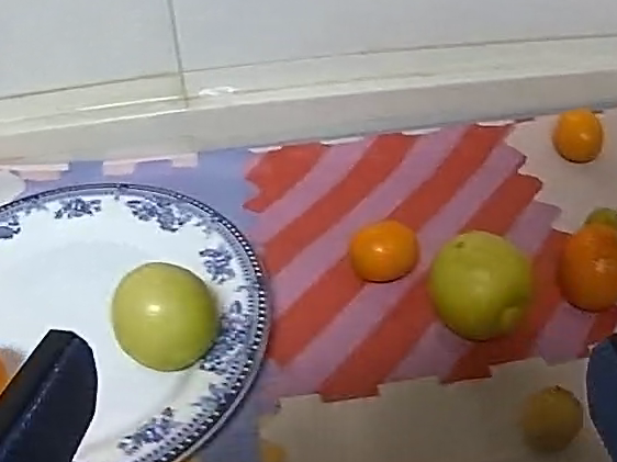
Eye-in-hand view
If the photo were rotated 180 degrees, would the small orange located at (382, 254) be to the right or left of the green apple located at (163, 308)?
left

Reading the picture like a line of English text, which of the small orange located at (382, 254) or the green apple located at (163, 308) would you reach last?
the small orange

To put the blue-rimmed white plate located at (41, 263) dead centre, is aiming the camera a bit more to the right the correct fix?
no

